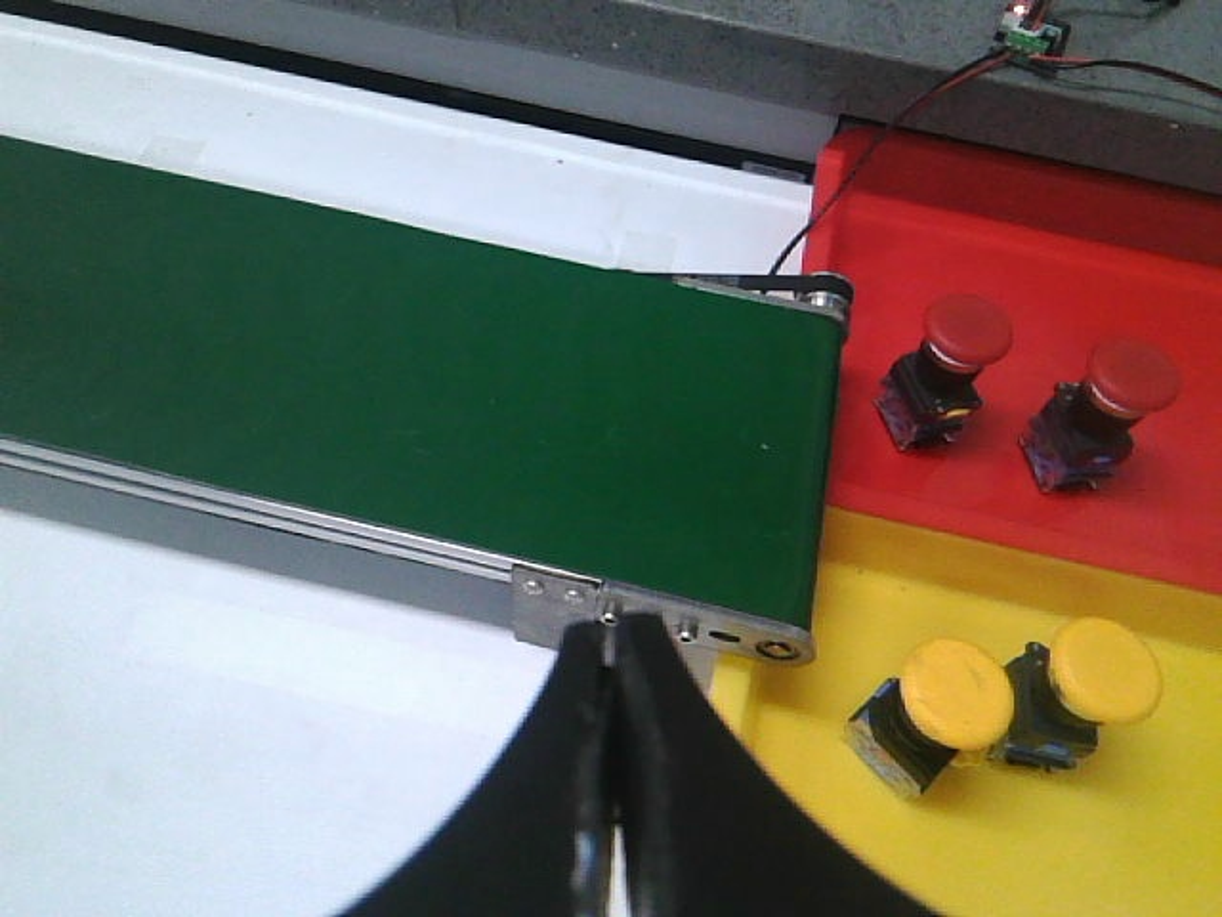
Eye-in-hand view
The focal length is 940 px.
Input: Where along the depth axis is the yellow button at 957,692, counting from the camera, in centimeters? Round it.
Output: 32 cm.
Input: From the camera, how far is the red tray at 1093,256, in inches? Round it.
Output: 21 in, roughly.
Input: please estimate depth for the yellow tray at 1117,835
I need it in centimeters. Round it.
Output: Looks like 37 cm.
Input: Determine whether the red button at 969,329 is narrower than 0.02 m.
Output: No
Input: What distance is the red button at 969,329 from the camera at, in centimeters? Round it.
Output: Approximately 41 cm.
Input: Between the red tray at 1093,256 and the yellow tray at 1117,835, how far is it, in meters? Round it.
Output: Just about 0.32 m.
